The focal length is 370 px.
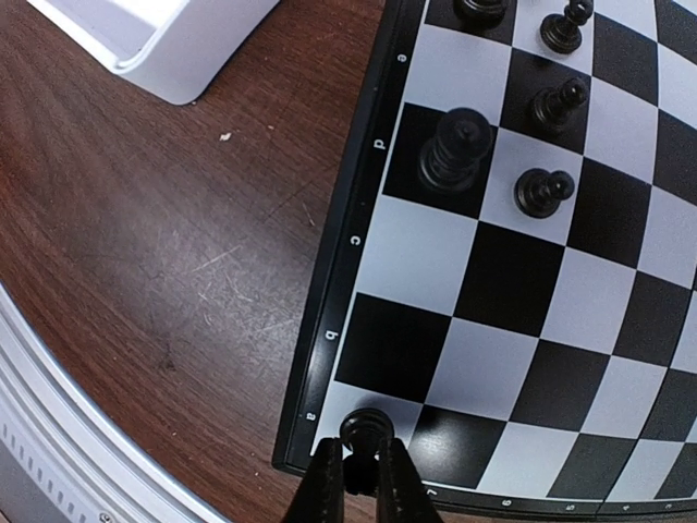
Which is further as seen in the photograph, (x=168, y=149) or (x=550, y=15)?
(x=168, y=149)

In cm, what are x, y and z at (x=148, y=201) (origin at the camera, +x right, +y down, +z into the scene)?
(-8.9, -2.5, 14.2)

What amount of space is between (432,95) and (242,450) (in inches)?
6.30

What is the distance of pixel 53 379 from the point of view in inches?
6.18

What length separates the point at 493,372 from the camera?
0.369ft

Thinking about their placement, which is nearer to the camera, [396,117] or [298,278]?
[396,117]

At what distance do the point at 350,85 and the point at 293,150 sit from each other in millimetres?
33

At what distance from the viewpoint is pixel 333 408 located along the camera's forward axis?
12.0 centimetres

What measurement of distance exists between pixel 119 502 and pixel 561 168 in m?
0.276

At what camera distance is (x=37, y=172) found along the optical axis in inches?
5.98

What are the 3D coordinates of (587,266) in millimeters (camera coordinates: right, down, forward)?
(78, 3, 107)

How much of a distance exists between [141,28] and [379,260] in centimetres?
16.1

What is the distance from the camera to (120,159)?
0.143 meters

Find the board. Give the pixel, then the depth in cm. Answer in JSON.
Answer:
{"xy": [344, 251], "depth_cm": 11.7}

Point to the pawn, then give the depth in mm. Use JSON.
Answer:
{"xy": [542, 191], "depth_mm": 95}

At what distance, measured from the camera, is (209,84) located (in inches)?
5.35

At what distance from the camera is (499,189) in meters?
0.109

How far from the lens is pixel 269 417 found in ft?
0.461
